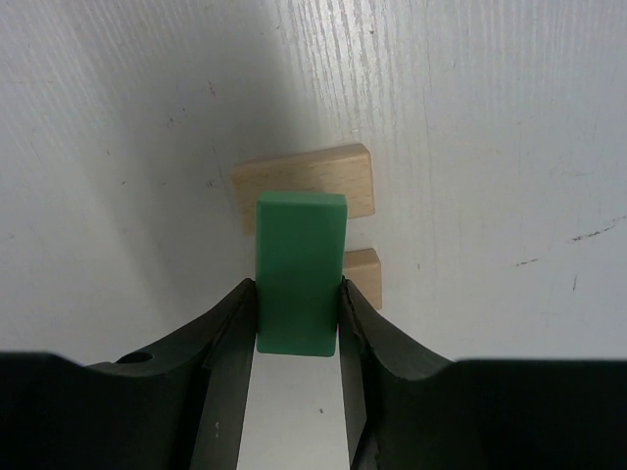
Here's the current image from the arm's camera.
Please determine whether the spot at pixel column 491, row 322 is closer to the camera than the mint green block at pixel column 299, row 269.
No.

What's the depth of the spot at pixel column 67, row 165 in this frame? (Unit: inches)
6.4 inches.

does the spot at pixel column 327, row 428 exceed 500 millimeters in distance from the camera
No.

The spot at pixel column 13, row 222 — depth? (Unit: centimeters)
17.2 centimeters.

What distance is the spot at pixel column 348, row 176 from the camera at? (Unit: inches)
6.4 inches.

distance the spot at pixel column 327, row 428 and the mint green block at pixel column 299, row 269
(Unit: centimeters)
17.3 centimeters.

